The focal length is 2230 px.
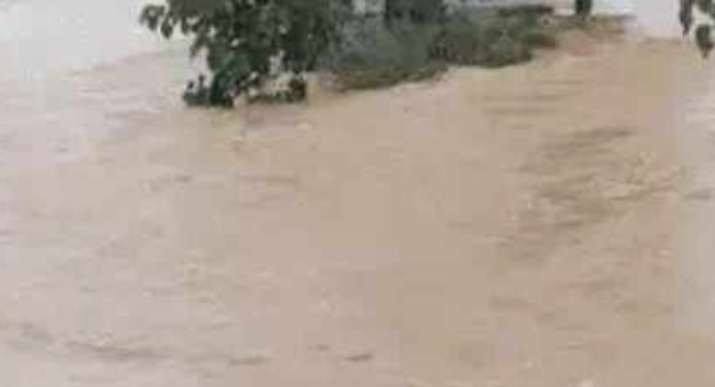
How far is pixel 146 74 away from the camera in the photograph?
79.2 ft

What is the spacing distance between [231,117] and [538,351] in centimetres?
1083

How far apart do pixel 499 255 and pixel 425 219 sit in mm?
1366

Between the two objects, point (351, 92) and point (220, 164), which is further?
point (351, 92)

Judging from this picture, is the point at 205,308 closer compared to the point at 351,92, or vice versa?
the point at 205,308

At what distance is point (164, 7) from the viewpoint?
20.3 metres

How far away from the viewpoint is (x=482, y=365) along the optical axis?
7944 millimetres

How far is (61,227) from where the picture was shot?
12176 millimetres

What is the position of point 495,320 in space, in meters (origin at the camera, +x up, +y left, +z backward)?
(-0.50, -0.54, -8.76)

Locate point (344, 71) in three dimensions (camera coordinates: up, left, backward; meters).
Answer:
(1.16, 0.12, -21.11)

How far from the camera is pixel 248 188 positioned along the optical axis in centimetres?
1374

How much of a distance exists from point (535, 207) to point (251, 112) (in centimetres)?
751

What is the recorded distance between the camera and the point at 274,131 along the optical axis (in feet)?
57.0

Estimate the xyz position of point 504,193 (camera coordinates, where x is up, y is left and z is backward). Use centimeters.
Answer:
(0, -82, -1248)

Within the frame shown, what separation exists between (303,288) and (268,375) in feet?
5.87

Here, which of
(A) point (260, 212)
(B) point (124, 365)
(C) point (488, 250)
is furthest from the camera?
(A) point (260, 212)

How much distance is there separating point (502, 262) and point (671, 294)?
125 centimetres

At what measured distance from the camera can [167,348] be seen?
8605mm

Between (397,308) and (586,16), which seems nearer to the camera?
(397,308)

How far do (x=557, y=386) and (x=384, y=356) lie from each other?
0.86 m

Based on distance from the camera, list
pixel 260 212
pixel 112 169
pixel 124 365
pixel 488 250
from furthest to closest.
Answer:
1. pixel 112 169
2. pixel 260 212
3. pixel 488 250
4. pixel 124 365

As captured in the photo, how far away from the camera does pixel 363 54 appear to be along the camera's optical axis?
21.5m

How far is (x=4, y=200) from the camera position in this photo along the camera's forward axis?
532 inches
